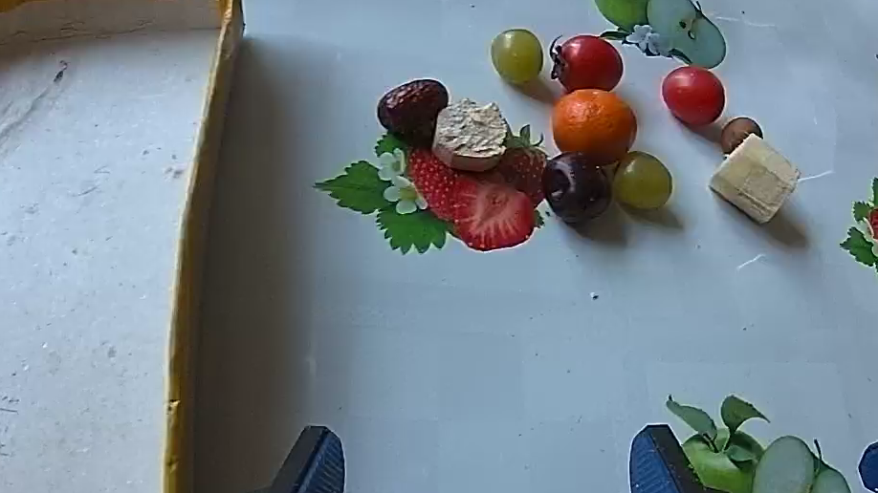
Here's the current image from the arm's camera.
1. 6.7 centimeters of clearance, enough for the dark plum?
yes
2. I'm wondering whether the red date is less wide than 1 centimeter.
no
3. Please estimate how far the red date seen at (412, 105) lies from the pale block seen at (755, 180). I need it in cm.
15.1 centimeters
